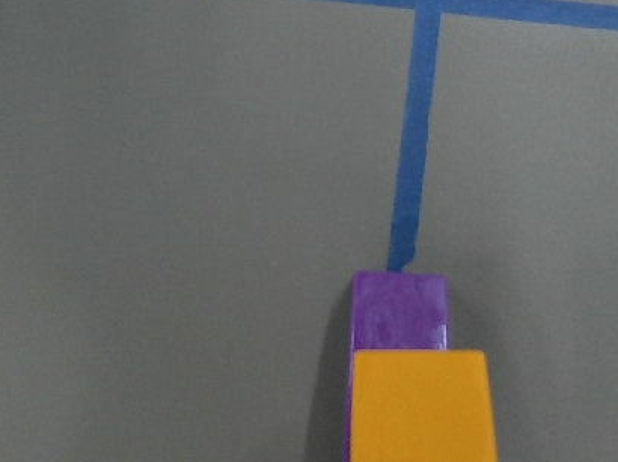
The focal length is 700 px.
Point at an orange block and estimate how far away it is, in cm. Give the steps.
Location: (422, 428)
Edge pixels: (351, 441), (495, 441)
Apparent size = 495 - 351 = 144 px
True size ~ 3.3 cm
Distance = focal length * true size / apparent size = 700 * 3.3 / 144 = 16.0 cm
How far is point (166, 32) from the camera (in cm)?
26.7
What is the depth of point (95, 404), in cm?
24.3
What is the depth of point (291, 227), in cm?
25.3
